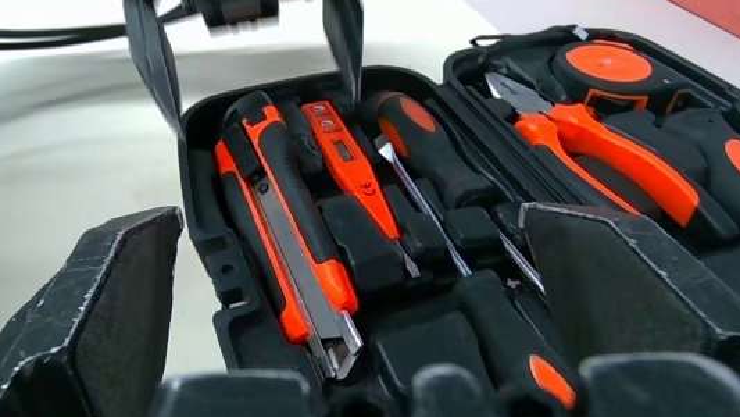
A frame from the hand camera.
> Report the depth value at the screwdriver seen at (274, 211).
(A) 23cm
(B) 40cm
(A) 23cm
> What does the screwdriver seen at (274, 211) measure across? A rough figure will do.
3cm.
